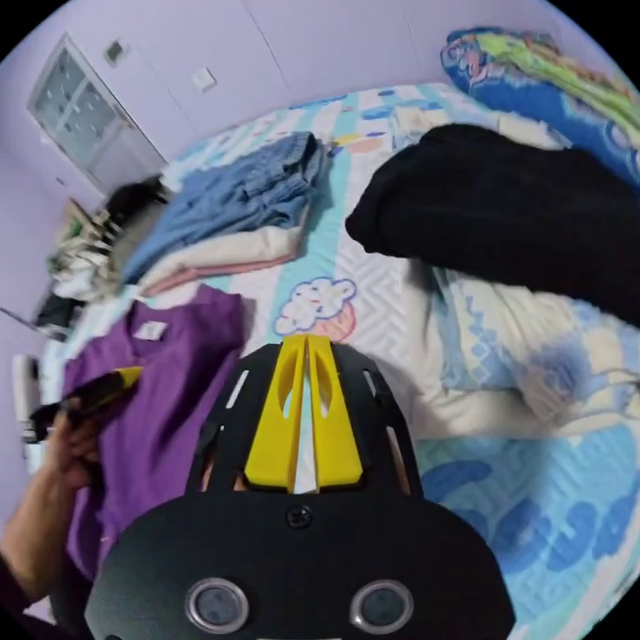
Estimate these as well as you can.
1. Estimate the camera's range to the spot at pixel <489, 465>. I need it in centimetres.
Roughly 12.4 cm
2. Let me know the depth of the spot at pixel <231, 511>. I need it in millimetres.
Roughly 40 mm
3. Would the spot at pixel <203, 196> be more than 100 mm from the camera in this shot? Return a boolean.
True
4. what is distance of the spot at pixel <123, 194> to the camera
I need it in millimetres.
Roughly 385 mm
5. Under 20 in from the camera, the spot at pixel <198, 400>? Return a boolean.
True
